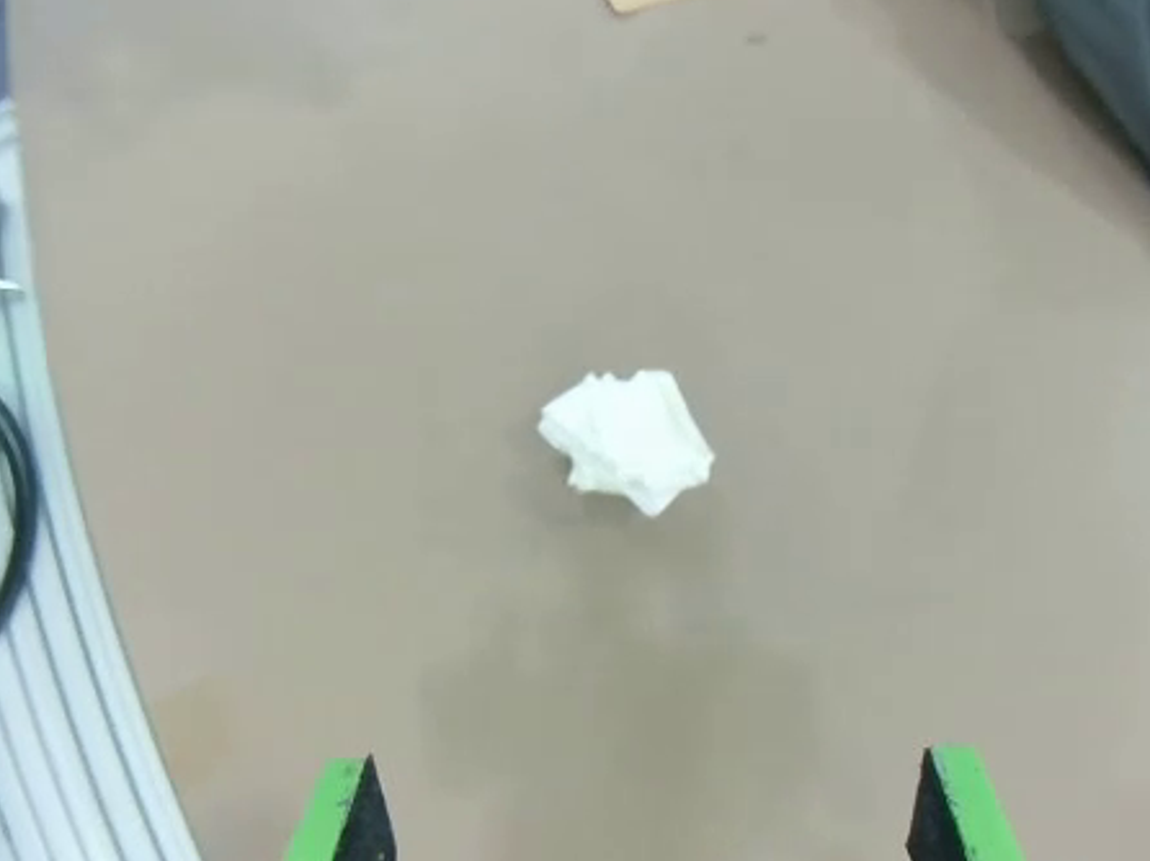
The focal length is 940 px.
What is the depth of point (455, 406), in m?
0.418
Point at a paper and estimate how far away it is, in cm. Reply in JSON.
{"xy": [627, 431], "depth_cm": 39.1}
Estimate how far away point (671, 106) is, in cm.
44.6
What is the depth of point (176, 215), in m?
0.421
